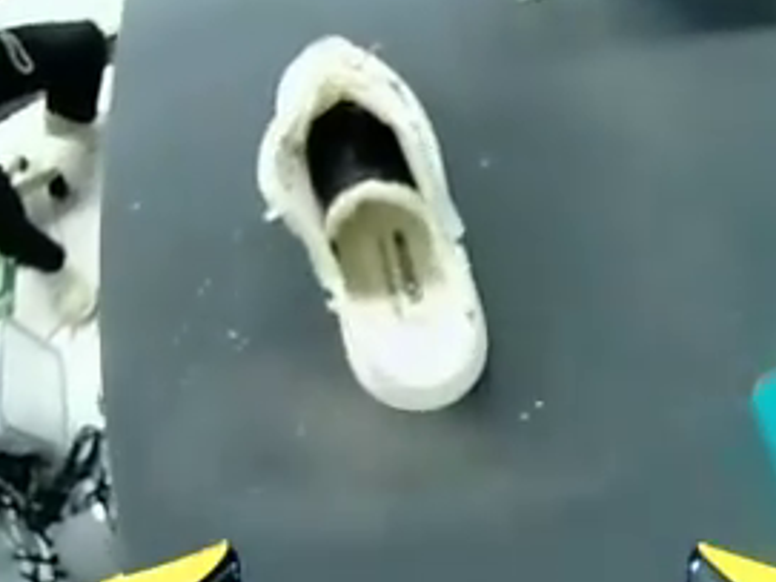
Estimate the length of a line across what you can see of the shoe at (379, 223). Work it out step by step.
Real size ≈ 7.8 cm
Opposite edges: (305, 246), (451, 203)
Size in pixels = √((451 − 305)² + (246 − 203)²) = 152 px
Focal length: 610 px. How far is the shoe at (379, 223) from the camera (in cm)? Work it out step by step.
Depth = focal length × real size / size in pixels = 610 × 7.8 / 152 = 31.3 cm
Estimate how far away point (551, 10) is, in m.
0.46
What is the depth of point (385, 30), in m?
0.45
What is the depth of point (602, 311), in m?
0.36
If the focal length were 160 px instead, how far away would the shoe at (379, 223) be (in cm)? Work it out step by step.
Depth = focal length × real size / size in pixels = 160 × 7.8 / 152 = 8.2 cm
